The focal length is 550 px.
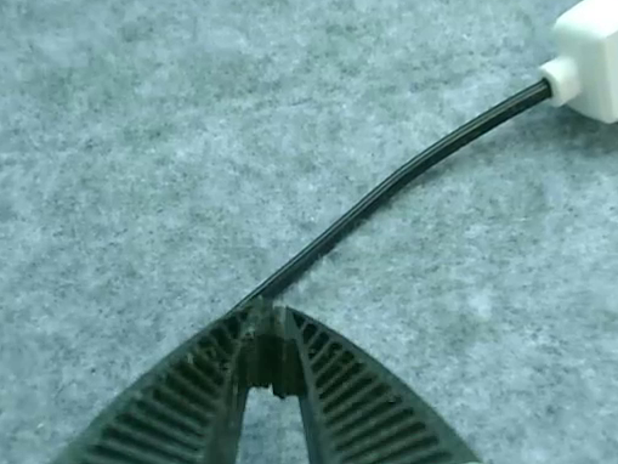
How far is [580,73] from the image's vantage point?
0.136 metres

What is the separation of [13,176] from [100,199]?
0.027 metres

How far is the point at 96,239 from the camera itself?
0.152m

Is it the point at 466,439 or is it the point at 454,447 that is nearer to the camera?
the point at 454,447

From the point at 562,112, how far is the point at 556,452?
0.089 meters

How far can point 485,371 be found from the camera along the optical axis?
0.451 ft

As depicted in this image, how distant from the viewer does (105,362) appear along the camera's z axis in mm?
144

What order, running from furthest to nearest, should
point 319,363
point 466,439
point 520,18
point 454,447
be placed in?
point 520,18 → point 466,439 → point 319,363 → point 454,447

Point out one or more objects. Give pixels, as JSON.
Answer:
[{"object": "black cord", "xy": [401, 182]}]

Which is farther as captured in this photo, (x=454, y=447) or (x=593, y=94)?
(x=593, y=94)

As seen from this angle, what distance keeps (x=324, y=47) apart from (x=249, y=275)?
2.80 inches

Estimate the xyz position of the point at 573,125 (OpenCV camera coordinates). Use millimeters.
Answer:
(74, -30, 151)

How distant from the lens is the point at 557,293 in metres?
0.141

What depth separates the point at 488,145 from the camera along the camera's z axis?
152 mm

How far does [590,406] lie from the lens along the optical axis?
13.3 cm

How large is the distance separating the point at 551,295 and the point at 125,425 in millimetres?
107

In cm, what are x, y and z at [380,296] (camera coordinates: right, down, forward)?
(1.9, 1.7, 14.3)

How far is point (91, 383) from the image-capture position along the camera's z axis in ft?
0.468
